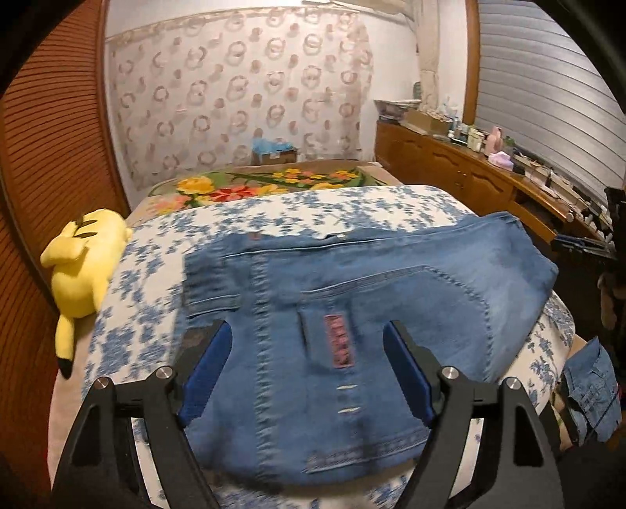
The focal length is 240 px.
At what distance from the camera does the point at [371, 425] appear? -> 5.0 inches
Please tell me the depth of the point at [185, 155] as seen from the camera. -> 64.9 inches
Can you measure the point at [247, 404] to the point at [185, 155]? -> 79.8 inches
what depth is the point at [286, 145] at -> 70.7 inches
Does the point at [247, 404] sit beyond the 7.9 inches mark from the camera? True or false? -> False
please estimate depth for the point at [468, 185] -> 46.6 inches
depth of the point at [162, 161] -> 63.3 inches
